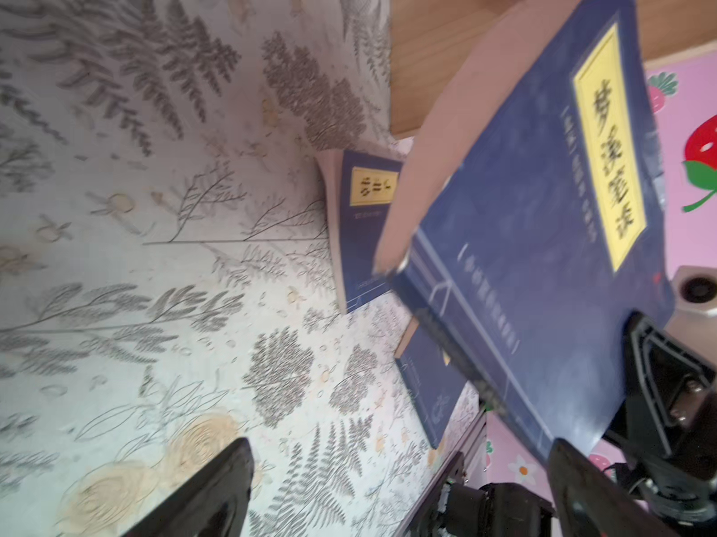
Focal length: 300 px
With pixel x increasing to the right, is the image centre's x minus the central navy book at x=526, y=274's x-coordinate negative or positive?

negative

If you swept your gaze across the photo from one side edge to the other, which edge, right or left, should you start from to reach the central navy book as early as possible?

right

